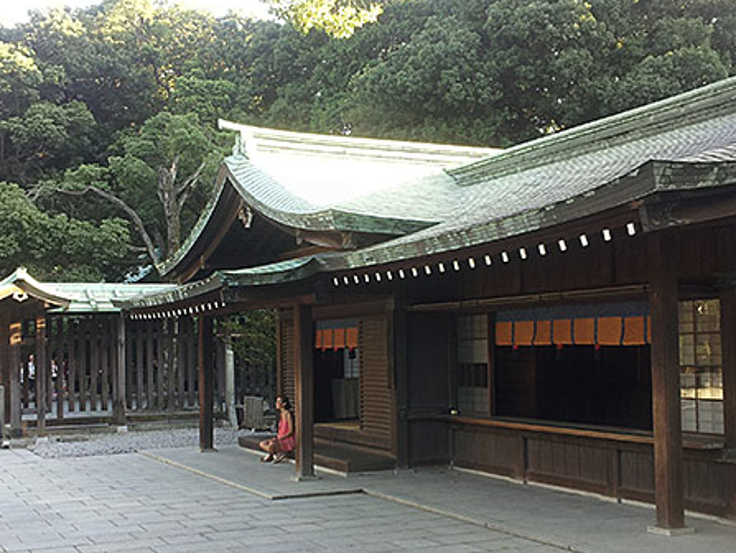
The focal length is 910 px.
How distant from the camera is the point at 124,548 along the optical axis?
7.65 metres

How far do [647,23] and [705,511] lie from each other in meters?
21.0

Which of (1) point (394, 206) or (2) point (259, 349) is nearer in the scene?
(1) point (394, 206)

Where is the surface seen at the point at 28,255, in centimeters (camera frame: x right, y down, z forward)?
(-991, -60, 2618)

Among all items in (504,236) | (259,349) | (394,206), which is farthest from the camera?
(259,349)

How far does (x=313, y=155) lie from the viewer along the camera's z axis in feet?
50.8

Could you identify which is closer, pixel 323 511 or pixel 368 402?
pixel 323 511

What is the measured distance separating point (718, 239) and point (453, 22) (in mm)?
20761

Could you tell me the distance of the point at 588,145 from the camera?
1249 cm

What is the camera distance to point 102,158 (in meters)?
34.0

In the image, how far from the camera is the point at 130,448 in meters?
15.7

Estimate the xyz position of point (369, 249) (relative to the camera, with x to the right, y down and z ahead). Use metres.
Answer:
(0.02, -0.30, 9.97)

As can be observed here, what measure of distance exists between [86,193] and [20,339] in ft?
44.5

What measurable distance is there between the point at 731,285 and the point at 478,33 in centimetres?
2035

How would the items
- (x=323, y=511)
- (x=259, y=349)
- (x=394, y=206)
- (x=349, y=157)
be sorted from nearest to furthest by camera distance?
(x=323, y=511), (x=394, y=206), (x=349, y=157), (x=259, y=349)

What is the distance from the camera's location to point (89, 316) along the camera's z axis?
18.5 m

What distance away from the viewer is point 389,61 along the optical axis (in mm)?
28032

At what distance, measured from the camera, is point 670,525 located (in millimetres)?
7491

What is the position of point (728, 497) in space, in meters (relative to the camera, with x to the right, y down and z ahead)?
(3.19, 1.96, 8.05)

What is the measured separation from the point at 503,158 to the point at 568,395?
427 centimetres

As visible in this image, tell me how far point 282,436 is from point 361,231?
11.9 feet

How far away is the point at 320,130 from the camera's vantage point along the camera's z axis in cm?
2974

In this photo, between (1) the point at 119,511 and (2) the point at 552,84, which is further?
(2) the point at 552,84
